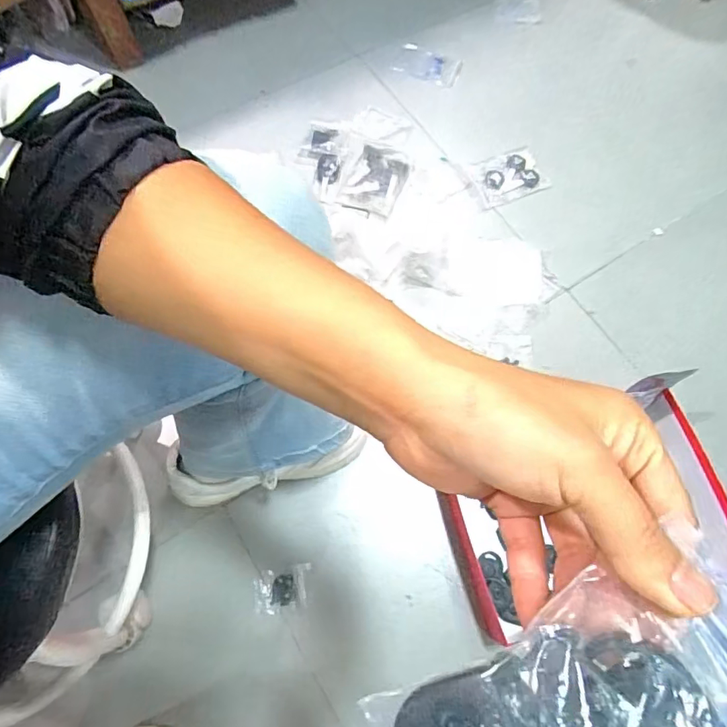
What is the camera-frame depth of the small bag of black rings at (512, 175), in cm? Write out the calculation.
Edges: (471, 186), (536, 162)
Physical size across the view: about 11.8 cm
Apparent size = sqrt((536 - 471)^2 + (186 - 162)^2) = 69 px
Focal length: about 490 px
Depth = focal length * physical size / apparent size = 490 * 11.8 / 69 = 83.8 cm
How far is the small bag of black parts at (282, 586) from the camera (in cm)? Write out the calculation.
Edges: (253, 589), (306, 589)
Physical size across the view: about 6.4 cm
Apparent size = 306 - 253 = 53 px
Depth = focal length * physical size / apparent size = 490 * 6.4 / 53 = 59.2 cm
